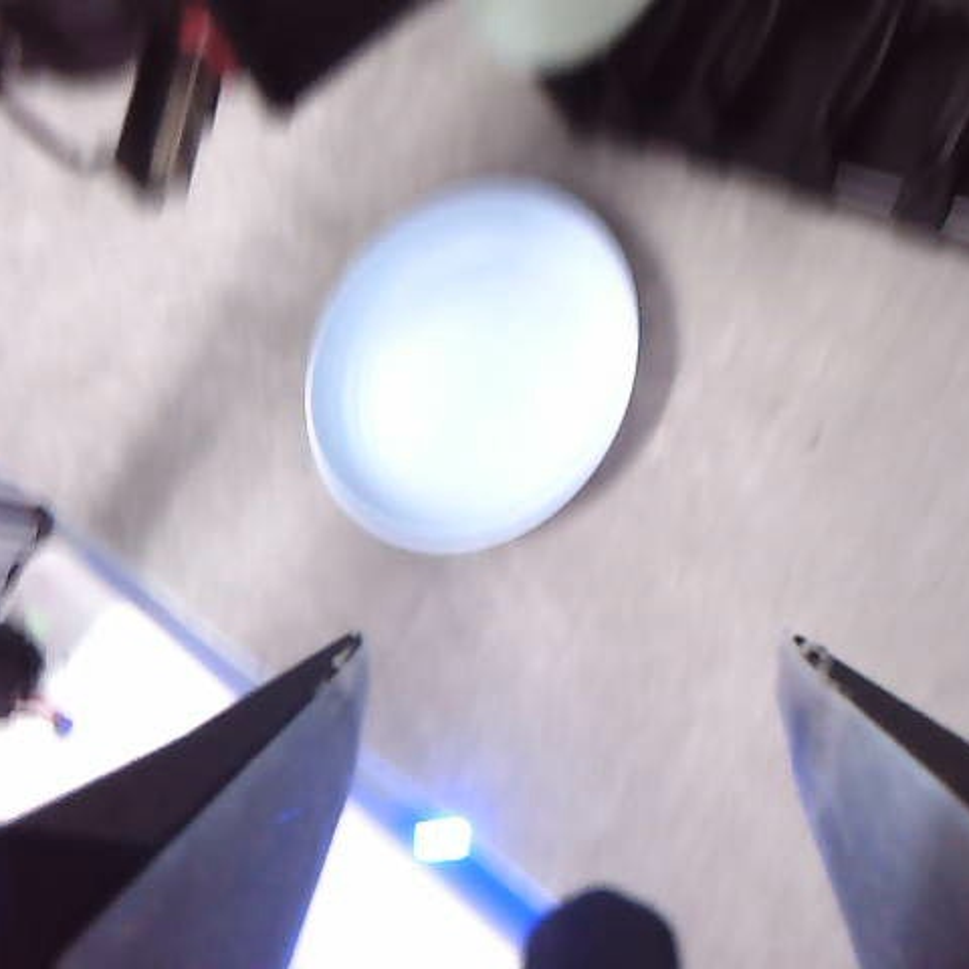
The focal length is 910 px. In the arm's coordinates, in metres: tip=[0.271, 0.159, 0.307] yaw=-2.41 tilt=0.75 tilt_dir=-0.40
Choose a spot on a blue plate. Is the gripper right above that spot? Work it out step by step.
Blue plate: at (475, 362)
Spot straight below the gripper: (831, 730)
Error right in the picture ≈ -0.178 m
Error up in the picture ≈ 0.197 m
Picture right, in the arm's axes = (cos(yaw), sin(yaw)) = (cos(-2.41), sin(-2.41)) = (-0.744, -0.668)
Picture up, in the arm's axes = (-sin(yaw), cos(yaw)) = (0.668, -0.744)
Move = error right × picture right + error up × picture up = -0.178 × (-0.744, -0.668) + 0.197 × (0.668, -0.744) = (0.264, -0.028) m
Target = tip + move = (0.271, 0.159) + (0.264, -0.028) = (0.535, 0.131) m
Length of the move = √(0.264² + (-0.028)²) = 0.265 m
Lined up (within 0.02 m)? 0.265 ≥ 0.02, so no
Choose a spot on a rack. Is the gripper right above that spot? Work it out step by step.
Rack: at (895, 114)
Spot straight below the gripper: (831, 730)
Error right in the picture ≈ 0.052 m
Error up in the picture ≈ 0.281 m
Picture right, in the arm's axes = (cos(yaw), sin(yaw)) = (cos(-2.41), sin(-2.41)) = (-0.744, -0.668)
Picture up, in the arm's axes = (-sin(yaw), cos(yaw)) = (0.668, -0.744)
Move = error right × picture right + error up × picture up = 0.052 × (-0.744, -0.668) + 0.281 × (0.668, -0.744) = (0.149, -0.244) m
Target = tip + move = (0.271, 0.159) + (0.149, -0.244) = (0.420, -0.085) m
Length of the move = √(0.149² + (-0.244)²) = 0.286 m
Lined up (within 0.02 m)? 0.286 ≥ 0.02, so no
